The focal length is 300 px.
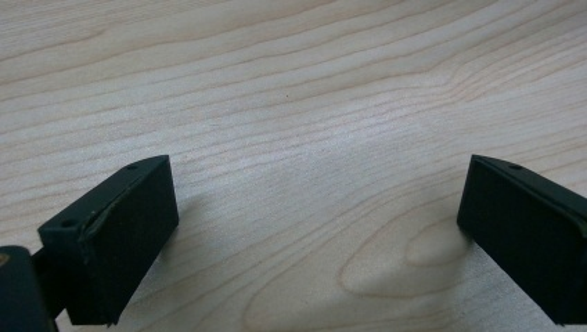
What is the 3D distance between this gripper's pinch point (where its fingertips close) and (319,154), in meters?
0.015

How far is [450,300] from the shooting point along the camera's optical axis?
3.88 inches

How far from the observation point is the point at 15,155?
118 millimetres

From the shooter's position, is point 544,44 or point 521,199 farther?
point 544,44

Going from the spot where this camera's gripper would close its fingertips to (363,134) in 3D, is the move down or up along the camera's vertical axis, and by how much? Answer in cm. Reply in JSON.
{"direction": "up", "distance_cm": 2.1}

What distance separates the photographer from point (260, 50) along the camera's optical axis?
14.6 centimetres

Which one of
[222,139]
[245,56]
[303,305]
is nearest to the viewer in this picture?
[303,305]

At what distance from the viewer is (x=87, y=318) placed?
6.3 cm

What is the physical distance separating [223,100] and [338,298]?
92 mm

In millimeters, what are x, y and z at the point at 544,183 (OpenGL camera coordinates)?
(60, -4, -71)

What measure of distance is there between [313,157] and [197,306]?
67 mm

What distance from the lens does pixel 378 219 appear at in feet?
0.362

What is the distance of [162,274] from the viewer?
0.330 ft

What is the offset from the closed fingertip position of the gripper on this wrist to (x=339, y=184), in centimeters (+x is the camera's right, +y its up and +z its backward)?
(0.8, 0.0, -0.3)

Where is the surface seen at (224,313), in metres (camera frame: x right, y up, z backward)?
(-0.022, -0.047, -0.096)

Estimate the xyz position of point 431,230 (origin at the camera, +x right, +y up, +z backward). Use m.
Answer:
(0.050, -0.023, -0.109)

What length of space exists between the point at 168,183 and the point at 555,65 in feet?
0.604

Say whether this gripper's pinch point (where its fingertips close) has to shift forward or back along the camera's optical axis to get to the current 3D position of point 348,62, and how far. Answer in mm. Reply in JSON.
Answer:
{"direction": "forward", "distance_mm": 31}

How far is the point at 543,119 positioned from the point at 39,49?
0.234 m

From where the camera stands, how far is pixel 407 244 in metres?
0.107

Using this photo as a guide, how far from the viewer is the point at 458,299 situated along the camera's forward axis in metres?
0.099

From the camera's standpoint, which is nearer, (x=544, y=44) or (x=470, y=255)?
(x=470, y=255)

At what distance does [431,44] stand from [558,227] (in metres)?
0.117

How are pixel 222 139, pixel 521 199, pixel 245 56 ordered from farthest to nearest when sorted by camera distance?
pixel 245 56 → pixel 222 139 → pixel 521 199

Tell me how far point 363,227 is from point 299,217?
23 mm

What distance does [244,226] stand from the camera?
0.356ft
